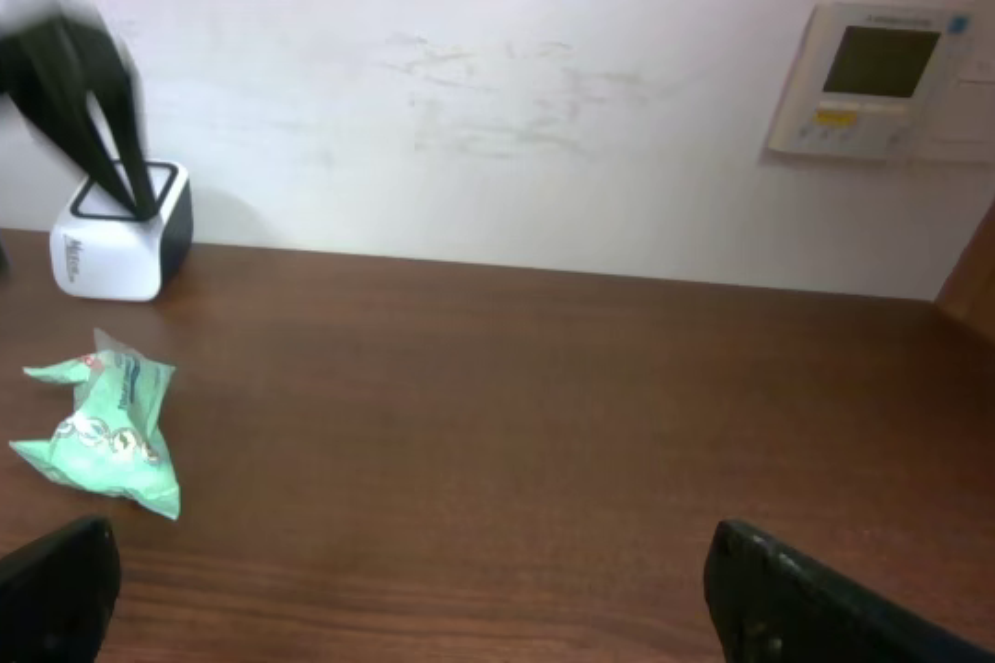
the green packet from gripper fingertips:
254 mm.
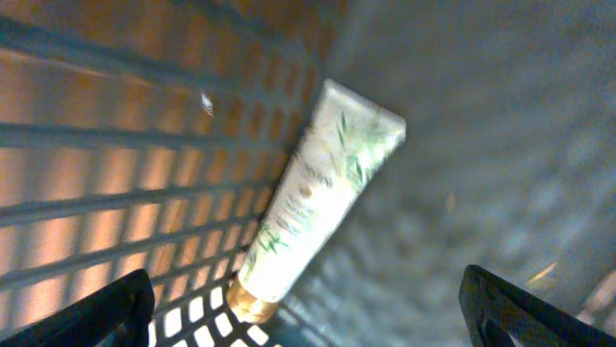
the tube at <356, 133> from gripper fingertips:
172 mm.
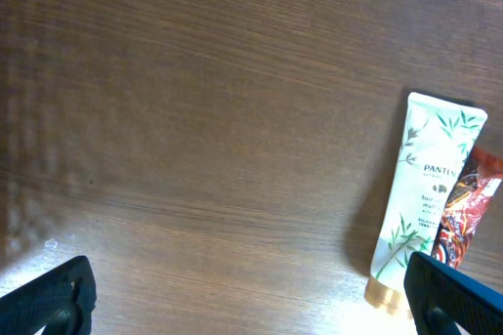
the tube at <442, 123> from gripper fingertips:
279 mm.
